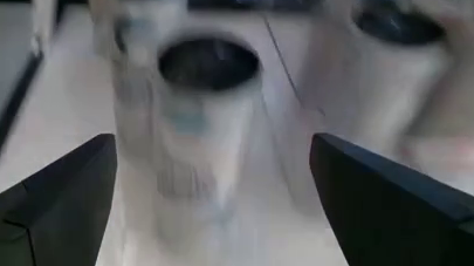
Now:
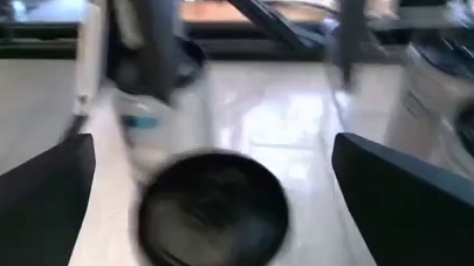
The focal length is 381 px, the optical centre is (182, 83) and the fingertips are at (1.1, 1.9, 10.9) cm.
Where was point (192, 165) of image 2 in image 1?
[197, 44]
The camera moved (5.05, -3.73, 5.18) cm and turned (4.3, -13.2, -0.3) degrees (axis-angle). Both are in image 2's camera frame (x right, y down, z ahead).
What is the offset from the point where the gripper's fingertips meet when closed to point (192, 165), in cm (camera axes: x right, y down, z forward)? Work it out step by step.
Same point in image 1: (197, 44)
Lens distortion: small
With the camera's turn undone = (197, 44) rotated by (-4.3, 13.2, 0.3) degrees = (287, 72)
Disparity in x = 287 - 192 = 95 px
Pixels from centre = 287 - 182 = 105 px
Depth = (focal length * move right - pixels from centre * move ahead) / disparity = (381 * 5.05 - 105 * 5.18) / 95 = (1924.05 - 543.9) / 95 = 1380.15 / 95 = 14.5 cm
Right of the camera = (x - centre x) * depth / focal length = (192 - 182) * 14.5 / 381 = 0.4 cm
Down from the camera = (y - centre y) * depth / focal length = (165 - 83) * 14.5 / 381 = 3.1 cm
From the fingertips = (right, down, depth) - fingertips = (0.4, 3.1, 14.5) - (1.1, 1.9, 10.9) = (-0.7, 1.2, 3.6) cm
Would the fingertips close on that exact spot? no
